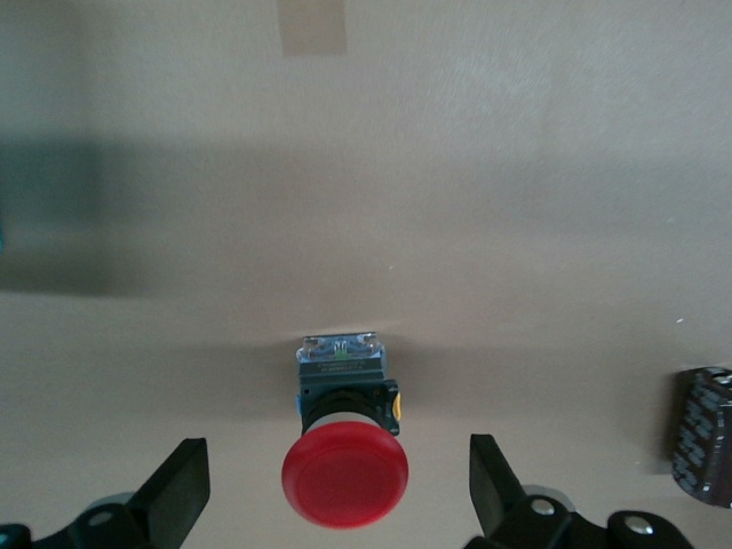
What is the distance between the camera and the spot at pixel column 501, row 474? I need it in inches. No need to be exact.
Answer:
~5 inches
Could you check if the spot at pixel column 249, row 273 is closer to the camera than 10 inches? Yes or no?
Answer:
Yes
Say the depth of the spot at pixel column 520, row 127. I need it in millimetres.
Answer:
~177 millimetres
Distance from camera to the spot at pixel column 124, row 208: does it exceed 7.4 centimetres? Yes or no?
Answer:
Yes
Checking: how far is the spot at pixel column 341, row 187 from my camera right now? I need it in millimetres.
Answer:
~179 millimetres
